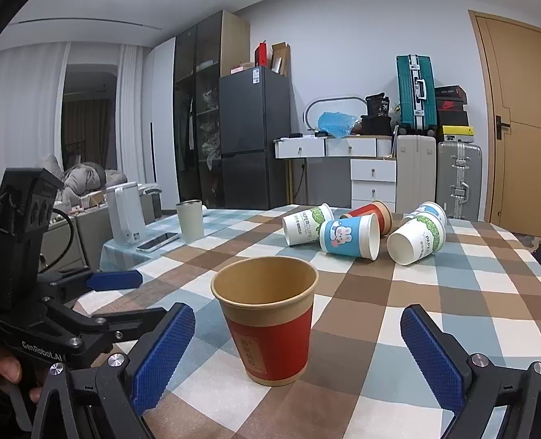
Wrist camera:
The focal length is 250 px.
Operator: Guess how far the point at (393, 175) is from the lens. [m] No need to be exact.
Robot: About 1.6 m.
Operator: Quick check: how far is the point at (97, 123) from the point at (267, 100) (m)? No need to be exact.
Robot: About 3.5 m.
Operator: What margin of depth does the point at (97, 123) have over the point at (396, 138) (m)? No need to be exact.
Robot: About 1.9 m.
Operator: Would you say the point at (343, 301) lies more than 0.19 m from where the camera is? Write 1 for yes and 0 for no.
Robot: 1
